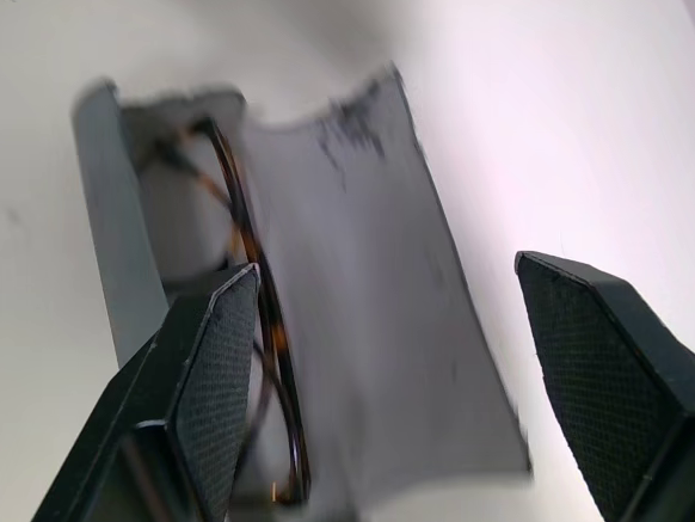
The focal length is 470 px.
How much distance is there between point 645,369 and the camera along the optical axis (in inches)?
2.44

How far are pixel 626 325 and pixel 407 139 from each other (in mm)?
172

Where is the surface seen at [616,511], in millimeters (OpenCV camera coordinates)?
(39, 36, 69)

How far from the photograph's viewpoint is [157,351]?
6.7cm

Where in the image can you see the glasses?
(263, 360)

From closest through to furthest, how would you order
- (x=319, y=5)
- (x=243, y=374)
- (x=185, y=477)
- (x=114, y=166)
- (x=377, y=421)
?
(x=185, y=477) → (x=243, y=374) → (x=114, y=166) → (x=377, y=421) → (x=319, y=5)

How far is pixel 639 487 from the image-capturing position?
0.210 ft

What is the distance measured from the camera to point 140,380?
0.207 ft

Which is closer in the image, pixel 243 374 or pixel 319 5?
pixel 243 374

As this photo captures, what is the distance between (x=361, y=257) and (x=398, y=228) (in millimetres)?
23

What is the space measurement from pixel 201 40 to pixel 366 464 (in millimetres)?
180

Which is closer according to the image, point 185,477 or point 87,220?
point 185,477

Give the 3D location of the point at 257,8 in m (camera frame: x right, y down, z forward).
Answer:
(-0.041, -0.116, 0.212)

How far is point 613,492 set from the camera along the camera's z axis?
0.227 feet

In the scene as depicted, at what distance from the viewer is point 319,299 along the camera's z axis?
18.4 centimetres

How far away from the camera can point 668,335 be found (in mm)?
66

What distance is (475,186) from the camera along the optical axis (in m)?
0.23
